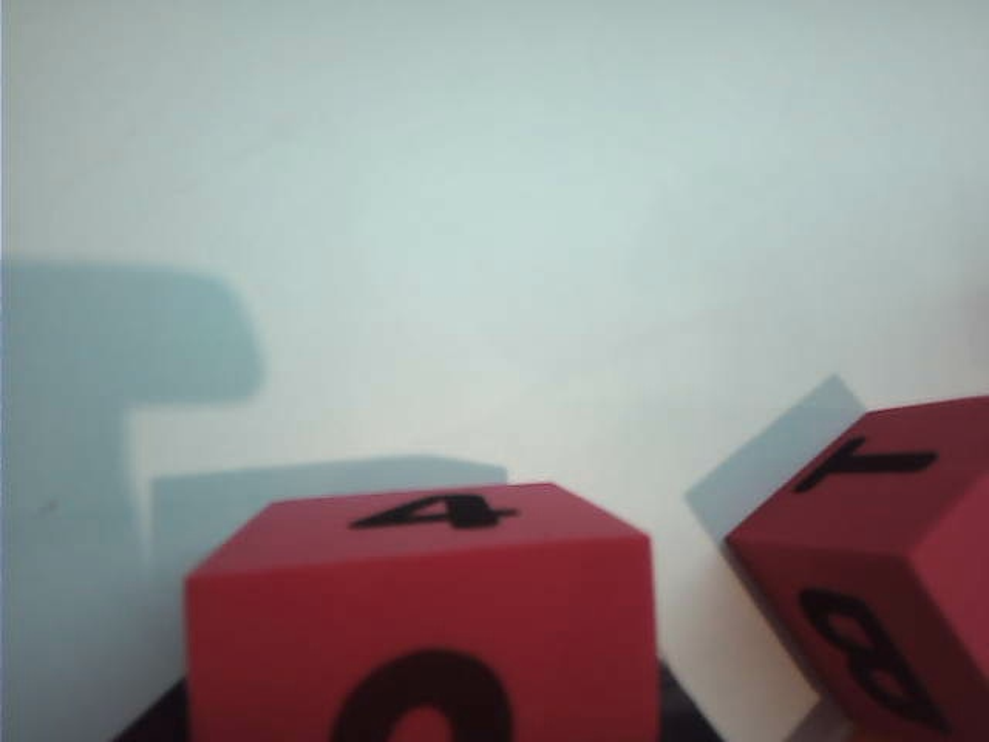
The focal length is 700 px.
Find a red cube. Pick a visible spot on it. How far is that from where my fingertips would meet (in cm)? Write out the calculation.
Where the fingertips would meet: pixel (439, 654), depth ≈ 9.5 cm
Red cube: pixel (479, 614), depth ≈ 7.6 cm
Forward = object depth - fingertip depth = 7.6 - 9.5 = -1.9 cm
Right of the fingertips ≈ 0.6 cm
Down from the fingertips ≈ -1.2 cm
Straight-line distance = √(forward² + right² + down²) = √((-1.9)² + 0.6² + (-1.2)²) = 2.3 cm
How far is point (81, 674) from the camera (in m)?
0.12
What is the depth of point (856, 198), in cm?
18.1
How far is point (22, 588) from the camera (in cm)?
11.9
